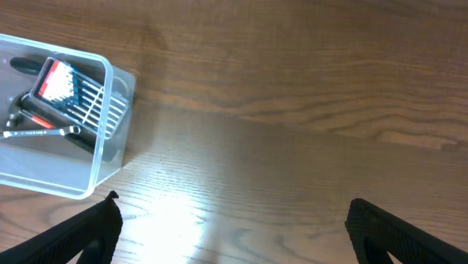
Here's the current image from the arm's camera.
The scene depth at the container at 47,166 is 401 mm.
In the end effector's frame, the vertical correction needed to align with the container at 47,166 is 150 mm down.
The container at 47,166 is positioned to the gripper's left.
